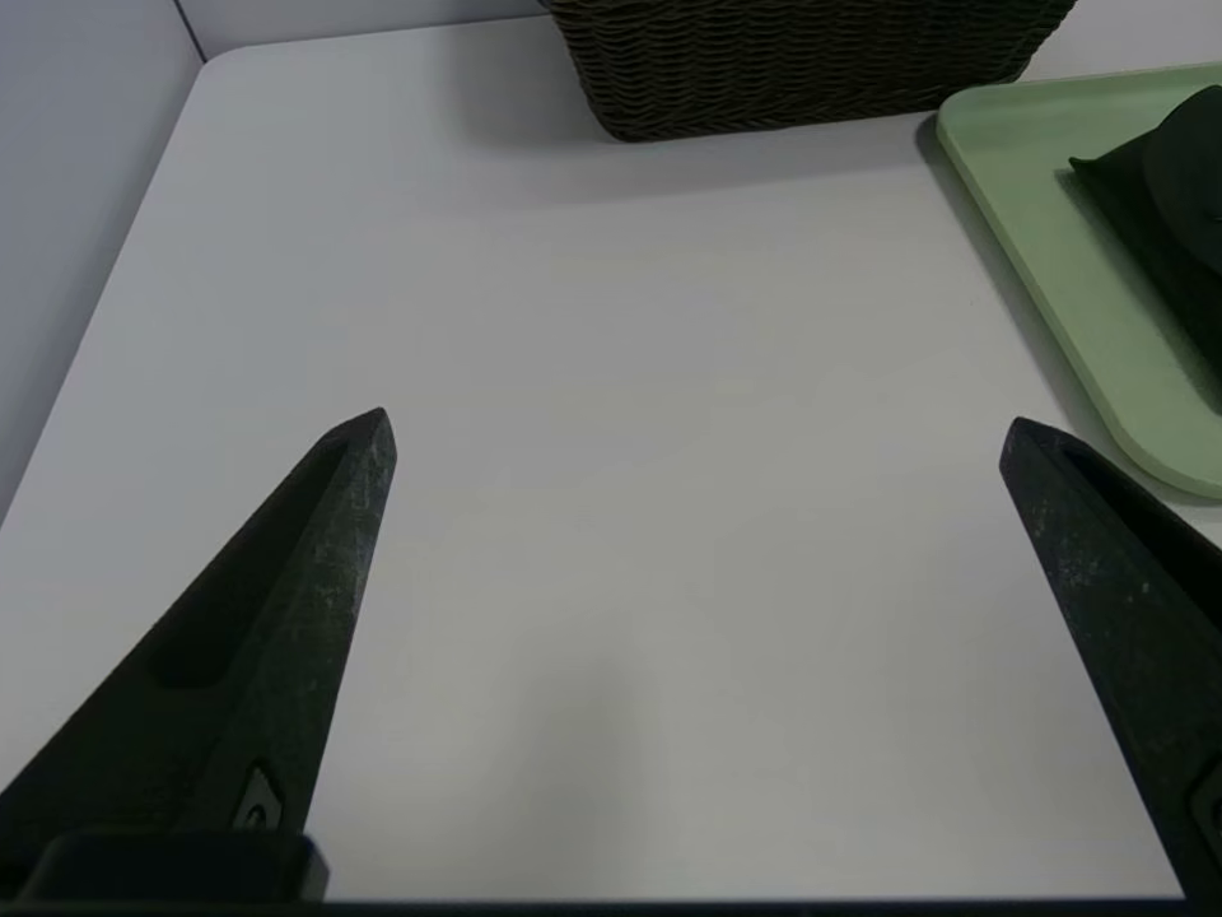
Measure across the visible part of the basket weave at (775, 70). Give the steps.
Actual span ≈ 23.7 cm
Endpoints: (577, 70), (1022, 70)
Span in pixels = 1022 − 577 = 445 px
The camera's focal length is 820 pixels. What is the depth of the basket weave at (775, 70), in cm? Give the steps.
Distance = focal length × actual span ÷ span in pixels = 820 × 23.7 ÷ 445 = 43.7 cm
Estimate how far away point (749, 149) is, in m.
0.435
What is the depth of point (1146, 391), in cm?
31.9
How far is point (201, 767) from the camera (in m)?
0.066
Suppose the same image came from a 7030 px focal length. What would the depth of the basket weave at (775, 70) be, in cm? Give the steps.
Distance = focal length × actual span ÷ span in pixels = 7030 × 23.7 ÷ 445 = 374.4 cm
